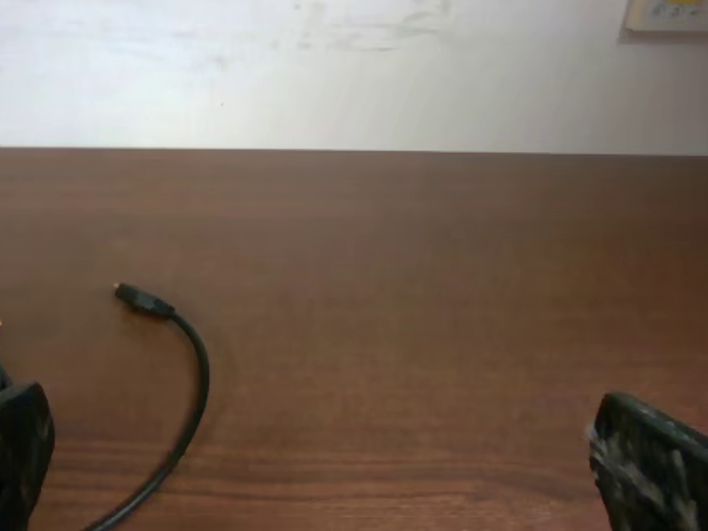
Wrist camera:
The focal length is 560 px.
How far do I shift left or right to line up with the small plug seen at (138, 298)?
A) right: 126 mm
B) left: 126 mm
B) left: 126 mm
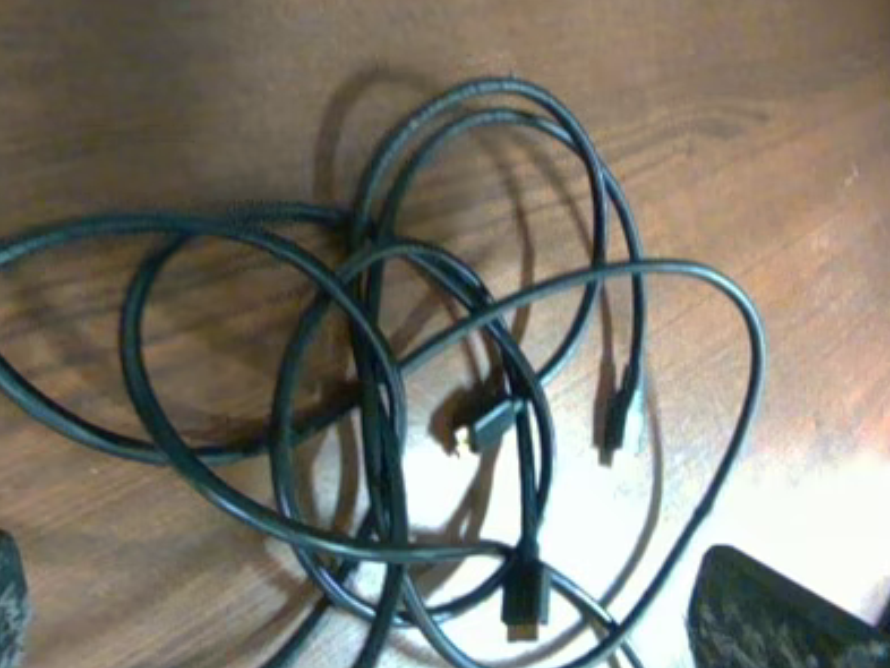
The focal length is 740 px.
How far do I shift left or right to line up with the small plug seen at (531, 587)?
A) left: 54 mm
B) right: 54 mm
B) right: 54 mm
